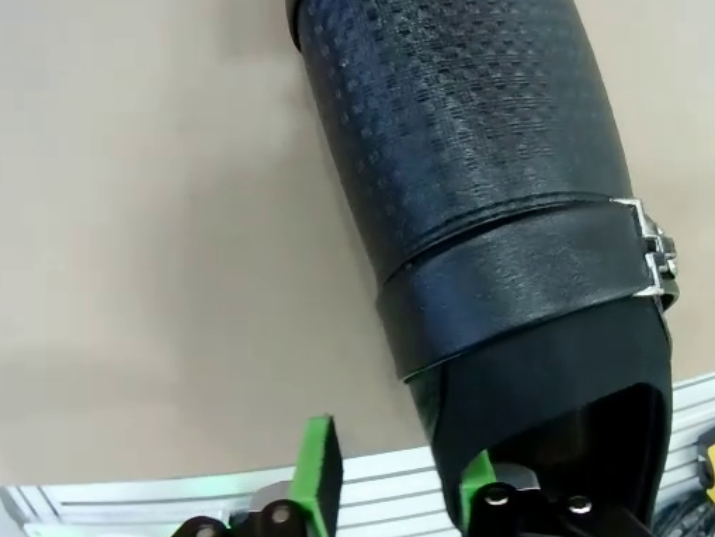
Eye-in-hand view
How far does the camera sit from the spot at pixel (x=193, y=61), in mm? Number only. 153
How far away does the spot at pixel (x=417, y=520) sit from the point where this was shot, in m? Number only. 0.445
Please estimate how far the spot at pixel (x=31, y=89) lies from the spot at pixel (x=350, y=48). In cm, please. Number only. 12.0
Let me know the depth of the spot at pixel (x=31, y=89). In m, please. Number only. 0.149
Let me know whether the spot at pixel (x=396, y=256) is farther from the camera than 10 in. No.
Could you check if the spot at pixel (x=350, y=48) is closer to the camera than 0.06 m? No.
